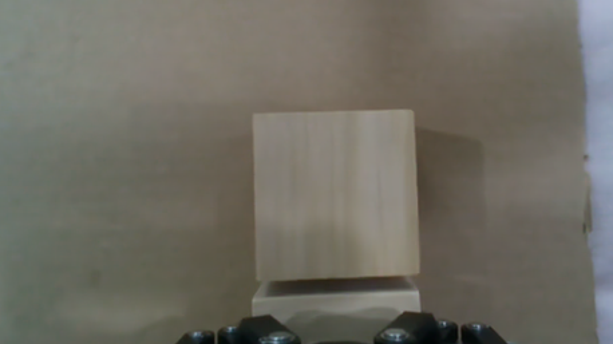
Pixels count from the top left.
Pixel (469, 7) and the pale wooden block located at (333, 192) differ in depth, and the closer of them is the pale wooden block located at (333, 192).
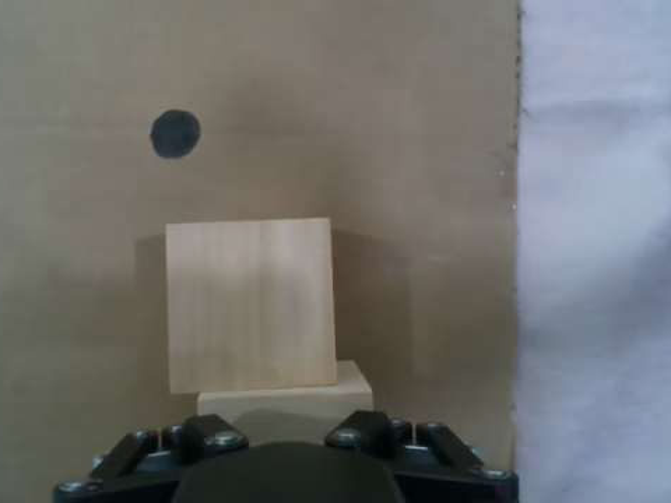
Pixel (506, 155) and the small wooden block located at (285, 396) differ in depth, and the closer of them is the small wooden block located at (285, 396).
